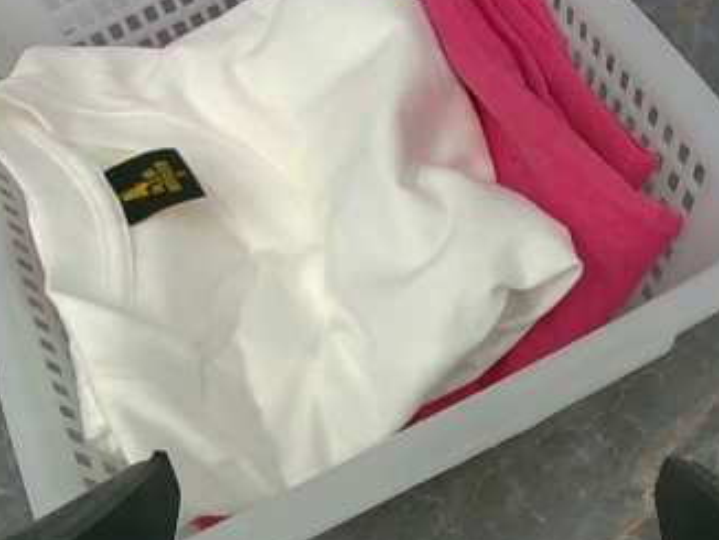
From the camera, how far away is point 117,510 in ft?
0.405

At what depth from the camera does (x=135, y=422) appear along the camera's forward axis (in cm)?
28.0

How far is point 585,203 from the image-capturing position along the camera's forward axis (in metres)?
0.311

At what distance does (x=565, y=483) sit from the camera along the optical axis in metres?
0.342

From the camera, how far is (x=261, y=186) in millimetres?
391

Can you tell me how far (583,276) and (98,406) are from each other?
0.178m

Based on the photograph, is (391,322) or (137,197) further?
(137,197)

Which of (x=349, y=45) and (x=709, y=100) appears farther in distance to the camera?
(x=349, y=45)

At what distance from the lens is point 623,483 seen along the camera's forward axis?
0.336m

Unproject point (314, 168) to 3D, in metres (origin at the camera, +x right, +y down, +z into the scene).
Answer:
(-0.019, -0.043, 0.381)

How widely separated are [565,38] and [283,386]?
0.596 feet

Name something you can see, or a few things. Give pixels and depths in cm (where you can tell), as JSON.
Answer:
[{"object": "white plastic basket", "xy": [695, 270]}, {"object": "white garment", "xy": [276, 250], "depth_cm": 37.4}, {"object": "pink cloth", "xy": [541, 117], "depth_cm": 32.8}]

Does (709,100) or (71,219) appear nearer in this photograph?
(709,100)

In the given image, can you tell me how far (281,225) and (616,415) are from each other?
165mm

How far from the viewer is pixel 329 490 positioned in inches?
10.01

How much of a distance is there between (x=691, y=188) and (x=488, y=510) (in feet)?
0.489

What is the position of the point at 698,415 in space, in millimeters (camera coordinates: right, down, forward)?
(140, 60, 344)

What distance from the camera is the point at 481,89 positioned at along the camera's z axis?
1.164 feet
